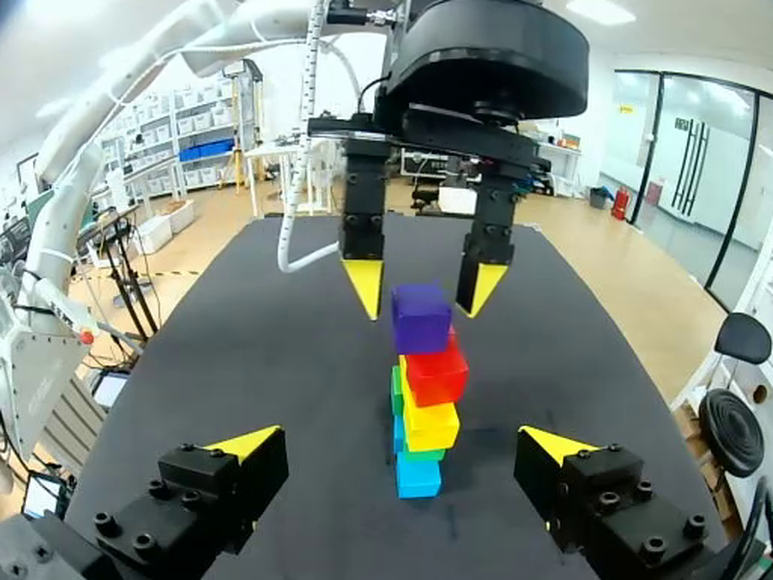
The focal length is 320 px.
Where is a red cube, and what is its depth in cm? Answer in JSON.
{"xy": [435, 375], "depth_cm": 18.5}
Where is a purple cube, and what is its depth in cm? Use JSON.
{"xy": [421, 308], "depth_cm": 18.0}
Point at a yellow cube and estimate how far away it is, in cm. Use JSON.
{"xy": [431, 425], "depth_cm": 19.2}
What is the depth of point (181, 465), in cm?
5.7
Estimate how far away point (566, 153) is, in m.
3.848
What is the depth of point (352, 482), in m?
0.233
